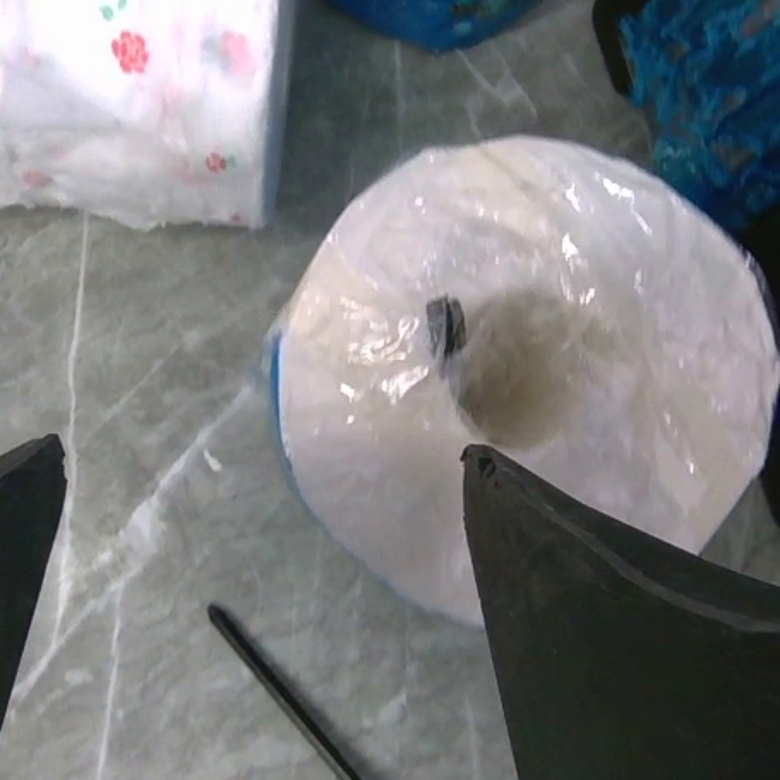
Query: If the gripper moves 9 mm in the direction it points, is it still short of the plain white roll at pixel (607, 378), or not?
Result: Yep
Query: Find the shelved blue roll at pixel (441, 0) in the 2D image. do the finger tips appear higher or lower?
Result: Lower
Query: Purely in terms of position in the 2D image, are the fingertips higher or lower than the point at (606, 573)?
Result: Higher
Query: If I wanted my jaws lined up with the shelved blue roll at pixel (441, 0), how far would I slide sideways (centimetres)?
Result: right: 5.8
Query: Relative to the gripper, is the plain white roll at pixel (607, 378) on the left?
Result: Nope
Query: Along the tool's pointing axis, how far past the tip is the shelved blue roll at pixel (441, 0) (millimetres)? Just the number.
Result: 174
